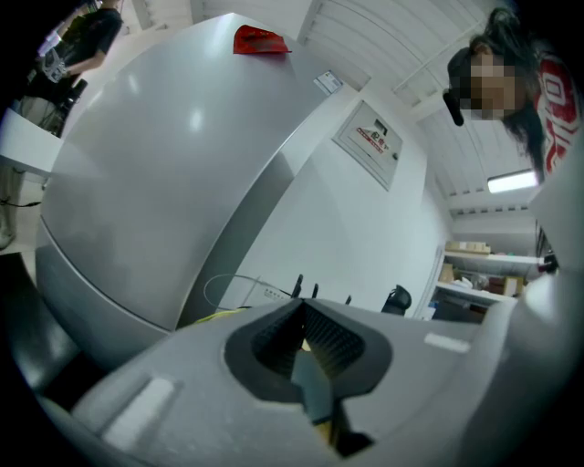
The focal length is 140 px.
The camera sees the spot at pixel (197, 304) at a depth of 549 millimeters.
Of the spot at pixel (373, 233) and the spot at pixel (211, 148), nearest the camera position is the spot at pixel (211, 148).
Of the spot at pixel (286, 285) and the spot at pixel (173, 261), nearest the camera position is the spot at pixel (173, 261).
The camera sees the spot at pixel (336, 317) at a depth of 71 millimeters.
